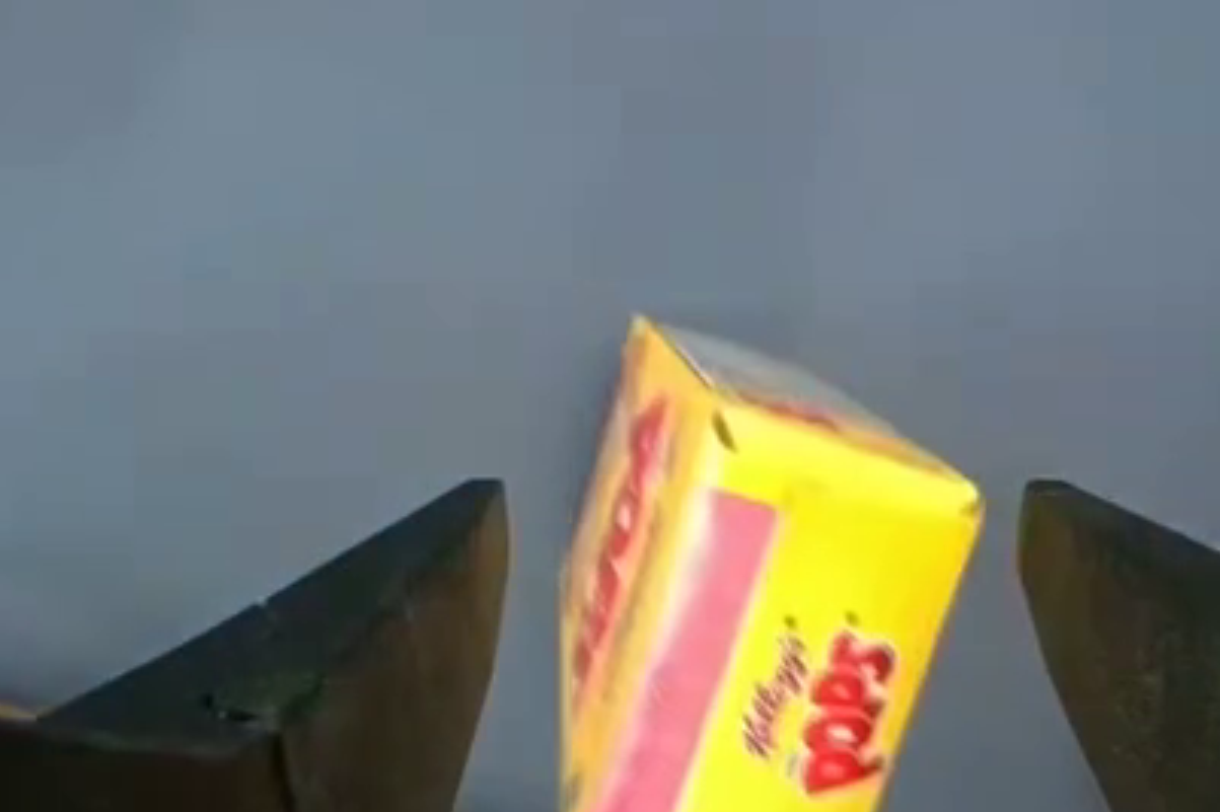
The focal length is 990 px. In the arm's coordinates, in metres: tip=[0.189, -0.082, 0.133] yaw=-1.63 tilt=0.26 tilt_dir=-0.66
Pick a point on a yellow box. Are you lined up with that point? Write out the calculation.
Yellow box: pixel (743, 615)
Where the gripper would land: (742, 487)
Error right in the image: about 0.000 m
Error up in the image: about -0.017 m
Image right, in the arm's axes = (cos(yaw), sin(yaw)) = (cos(-1.63), sin(-1.63)) = (-0.059, -0.998)
Image up, in the arm's axes = (-sin(yaw), cos(yaw)) = (0.998, -0.059)
Move = error right * image right + error up * image up = 0.000 * (-0.059, -0.998) + (-0.017) * (0.998, -0.059) = (-0.017, 0.001) m
Target = tip + move = (0.189, -0.082) + (-0.017, 0.001) = (0.172, -0.081) m
Length of the move = sqrt((-0.017)^2 + 0.001^2) = 0.017 m
Lined up (within 0.02 m)? 0.017 < 0.02, so yes
